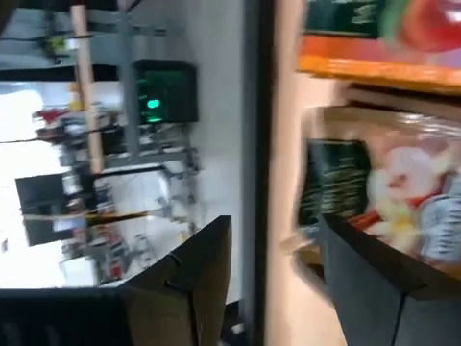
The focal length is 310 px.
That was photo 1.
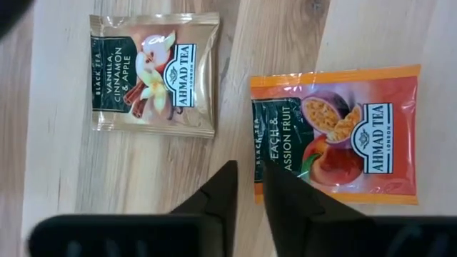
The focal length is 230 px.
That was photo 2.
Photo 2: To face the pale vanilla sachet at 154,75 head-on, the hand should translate 2.0 in left and 1.6 in up.
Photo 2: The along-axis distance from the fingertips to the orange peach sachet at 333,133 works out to 0.3 in.
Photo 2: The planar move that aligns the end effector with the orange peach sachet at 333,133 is 1.6 in right and 0.6 in up.
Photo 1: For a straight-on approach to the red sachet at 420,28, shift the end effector 1.5 in right and 2.5 in up.
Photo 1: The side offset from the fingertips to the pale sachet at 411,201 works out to 1.8 in right.
